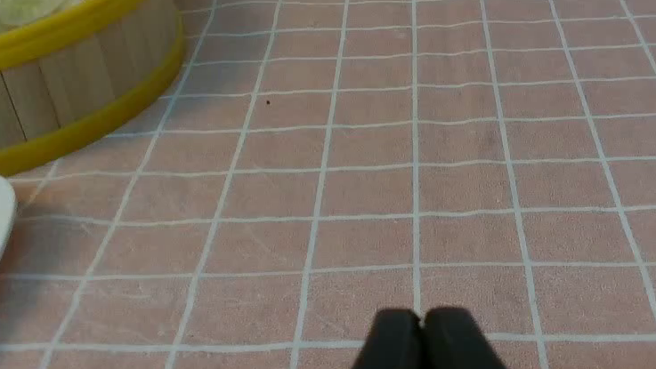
Compared to point (179,273), how much farther from the lens is the basket @ (12,91)?
(A) 2 inches (B) 1 inch
Answer: A
does the camera sit more than 7 inches from point (76,279)
(A) Yes (B) No
Answer: A
What is the direct line distance between the basket @ (12,91) and point (510,32)?
(A) 21 inches (B) 7 inches (C) 12 inches
Answer: C
